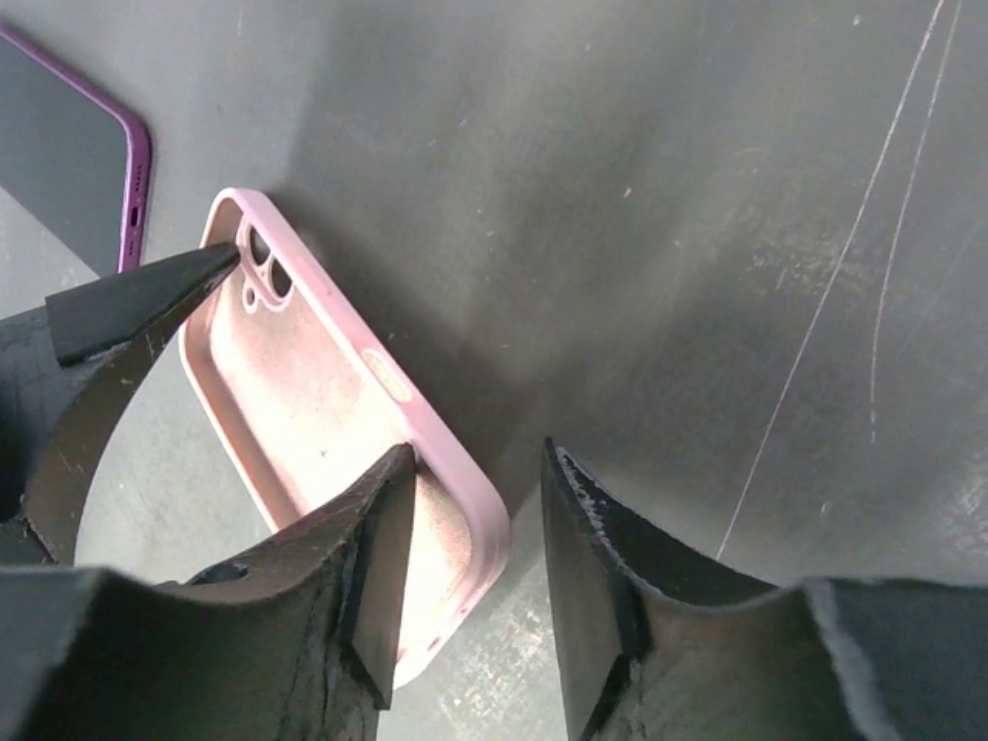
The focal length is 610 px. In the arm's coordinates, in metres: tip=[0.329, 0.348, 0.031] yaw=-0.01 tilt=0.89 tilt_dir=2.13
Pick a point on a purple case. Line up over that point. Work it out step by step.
Purple case: pixel (87, 246)
Going straight down, the gripper lands at: (510, 444)
Offset right in the picture ≈ -0.210 m
Offset up in the picture ≈ 0.056 m
Picture right, in the arm's axes = (cos(yaw), sin(yaw)) = (cos(-0.01), sin(-0.01)) = (1.000, -0.010)
Picture up, in the arm's axes = (-sin(yaw), cos(yaw)) = (0.010, 1.000)
Move = offset right * picture right + offset up * picture up = -0.210 * (1.000, -0.010) + 0.056 * (0.010, 1.000) = (-0.209, 0.058) m
Target = tip + move = (0.329, 0.348) + (-0.209, 0.058) = (0.120, 0.406) m
Length of the move = sqrt((-0.209)^2 + 0.058^2) = 0.217 m
Lined up already (within 0.02 m)? 0.217 >= 0.02, so no
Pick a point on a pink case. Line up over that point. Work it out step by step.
Pink case: pixel (306, 397)
Going straight down, the gripper lands at: (510, 444)
Offset right in the picture ≈ -0.077 m
Offset up in the picture ≈ 0.004 m
Picture right, in the arm's axes = (cos(yaw), sin(yaw)) = (cos(-0.01), sin(-0.01)) = (1.000, -0.010)
Picture up, in the arm's axes = (-sin(yaw), cos(yaw)) = (0.010, 1.000)
Move = offset right * picture right + offset up * picture up = -0.077 * (1.000, -0.010) + 0.004 * (0.010, 1.000) = (-0.077, 0.005) m
Target = tip + move = (0.329, 0.348) + (-0.077, 0.005) = (0.252, 0.353) m
Length of the move = sqrt((-0.077)^2 + 0.005^2) = 0.077 m
Lined up already (within 0.02 m)? 0.077 >= 0.02, so no
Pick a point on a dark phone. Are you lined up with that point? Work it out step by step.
Dark phone: pixel (73, 147)
Going straight down, the gripper lands at: (510, 444)
Offset right in the picture ≈ -0.208 m
Offset up in the picture ≈ 0.096 m
Picture right, in the arm's axes = (cos(yaw), sin(yaw)) = (cos(-0.01), sin(-0.01)) = (1.000, -0.010)
Picture up, in the arm's axes = (-sin(yaw), cos(yaw)) = (0.010, 1.000)
Move = offset right * picture right + offset up * picture up = -0.208 * (1.000, -0.010) + 0.096 * (0.010, 1.000) = (-0.207, 0.098) m
Target = tip + move = (0.329, 0.348) + (-0.207, 0.098) = (0.122, 0.446) m
Length of the move = sqrt((-0.207)^2 + 0.098^2) = 0.229 m
Lined up (within 0.02 m)? 0.229 >= 0.02, so no
